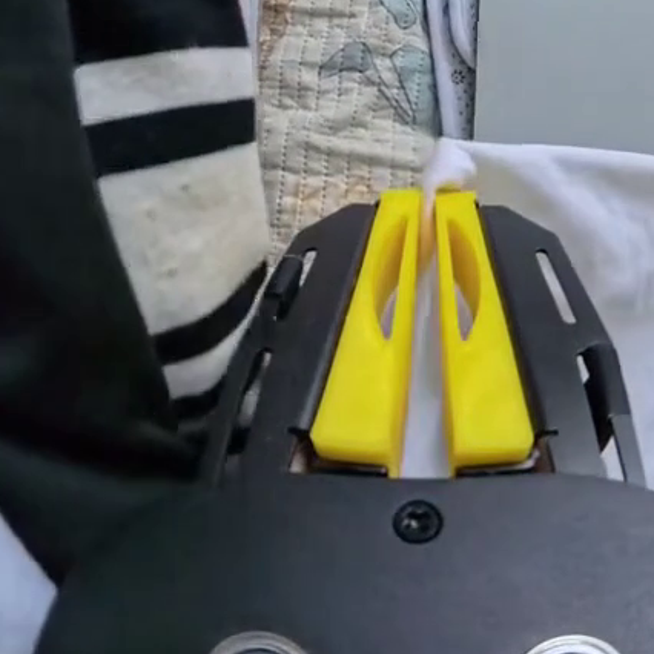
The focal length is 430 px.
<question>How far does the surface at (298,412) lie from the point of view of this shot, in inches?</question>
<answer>approximately 3.0 inches</answer>
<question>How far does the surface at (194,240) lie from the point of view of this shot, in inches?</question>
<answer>approximately 3.2 inches</answer>
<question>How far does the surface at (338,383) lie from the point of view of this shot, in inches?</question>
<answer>approximately 3.1 inches</answer>
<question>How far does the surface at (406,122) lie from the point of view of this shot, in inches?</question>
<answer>approximately 9.9 inches</answer>
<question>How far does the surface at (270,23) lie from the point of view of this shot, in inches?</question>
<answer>approximately 9.9 inches</answer>
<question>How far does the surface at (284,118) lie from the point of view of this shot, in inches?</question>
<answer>approximately 10.2 inches</answer>
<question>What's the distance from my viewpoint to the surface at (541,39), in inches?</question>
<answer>approximately 8.3 inches</answer>
